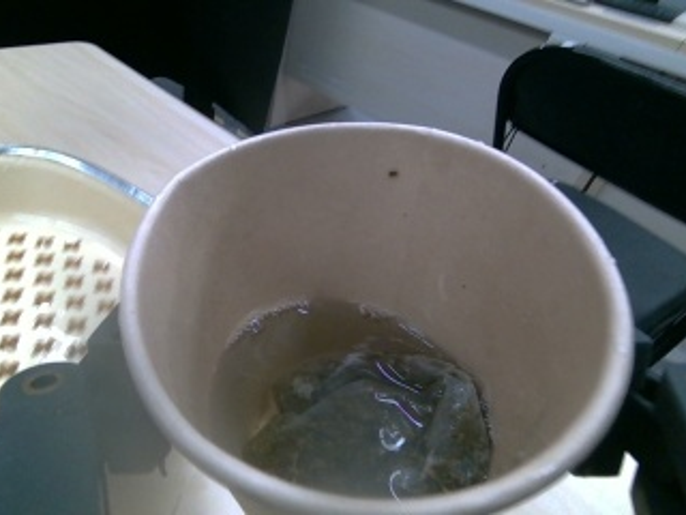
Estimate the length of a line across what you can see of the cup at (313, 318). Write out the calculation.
Real size ≈ 7.4 cm
Opposite edges: (121, 318), (629, 318)
Apparent size = 629 - 121 = 508 px
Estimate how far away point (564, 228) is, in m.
0.082
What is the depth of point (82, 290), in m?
0.176
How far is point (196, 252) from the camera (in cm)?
9.5
